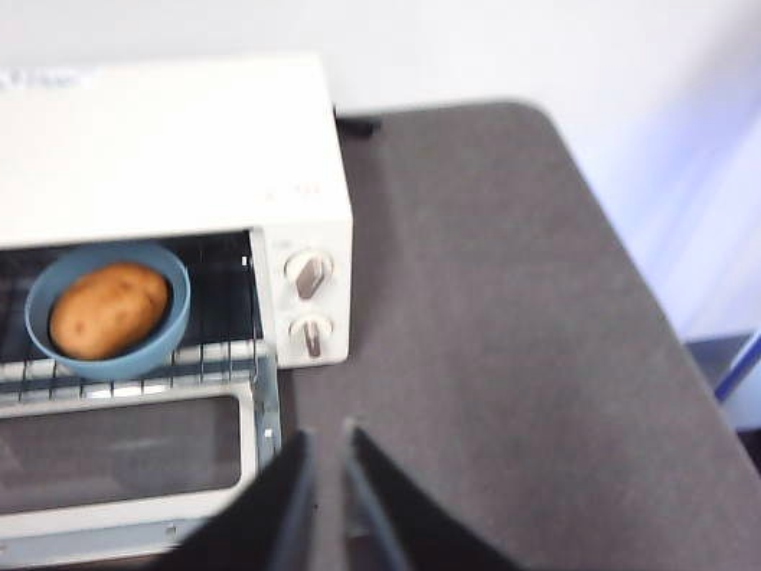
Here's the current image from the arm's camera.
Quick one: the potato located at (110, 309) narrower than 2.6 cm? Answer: no
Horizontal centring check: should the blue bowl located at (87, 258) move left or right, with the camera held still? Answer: right
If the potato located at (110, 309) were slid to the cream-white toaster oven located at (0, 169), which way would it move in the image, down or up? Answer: up
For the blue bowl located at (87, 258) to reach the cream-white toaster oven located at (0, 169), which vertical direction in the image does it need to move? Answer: up
